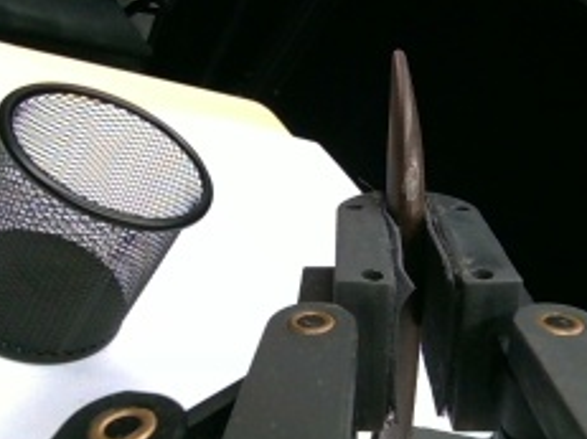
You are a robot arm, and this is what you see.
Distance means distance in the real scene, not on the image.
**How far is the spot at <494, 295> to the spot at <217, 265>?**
0.326m

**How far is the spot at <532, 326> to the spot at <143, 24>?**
1.427m

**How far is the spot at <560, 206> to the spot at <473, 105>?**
0.299m

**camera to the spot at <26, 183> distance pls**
0.219m

